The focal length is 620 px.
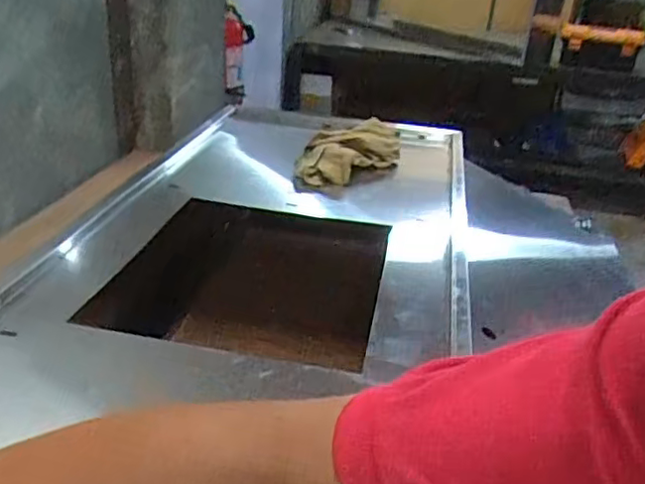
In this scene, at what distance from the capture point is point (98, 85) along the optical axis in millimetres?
1588

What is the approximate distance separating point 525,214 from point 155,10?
109.8 centimetres

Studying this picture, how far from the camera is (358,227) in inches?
33.25

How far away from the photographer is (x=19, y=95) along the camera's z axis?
54.11 inches

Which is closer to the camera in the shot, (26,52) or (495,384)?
(495,384)

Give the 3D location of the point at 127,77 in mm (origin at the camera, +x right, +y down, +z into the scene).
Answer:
(-507, -427, 1616)

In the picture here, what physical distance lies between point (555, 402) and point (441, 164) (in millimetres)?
912

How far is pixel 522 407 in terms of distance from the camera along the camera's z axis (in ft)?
0.801

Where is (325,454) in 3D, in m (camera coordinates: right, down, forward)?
(0.002, 0.095, 0.276)

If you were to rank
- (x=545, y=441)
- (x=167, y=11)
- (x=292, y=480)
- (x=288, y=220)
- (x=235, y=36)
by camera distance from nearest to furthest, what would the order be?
(x=545, y=441) < (x=292, y=480) < (x=288, y=220) < (x=167, y=11) < (x=235, y=36)

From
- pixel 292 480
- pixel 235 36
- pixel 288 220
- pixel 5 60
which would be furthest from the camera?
pixel 235 36

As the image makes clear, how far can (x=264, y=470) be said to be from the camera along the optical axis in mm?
274

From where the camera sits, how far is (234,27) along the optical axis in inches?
81.95

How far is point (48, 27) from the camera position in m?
1.358

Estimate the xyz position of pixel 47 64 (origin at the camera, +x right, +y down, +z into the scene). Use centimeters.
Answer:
(-62.8, -40.4, 141.5)

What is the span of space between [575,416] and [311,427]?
11.2 cm

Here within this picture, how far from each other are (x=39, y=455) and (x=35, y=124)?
1344 millimetres

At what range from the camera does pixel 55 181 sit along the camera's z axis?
154.2 cm

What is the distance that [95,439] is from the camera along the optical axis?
0.279 meters

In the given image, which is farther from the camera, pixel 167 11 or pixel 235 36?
pixel 235 36

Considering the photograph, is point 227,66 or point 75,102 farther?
point 227,66

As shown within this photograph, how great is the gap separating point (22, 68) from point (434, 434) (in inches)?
54.69
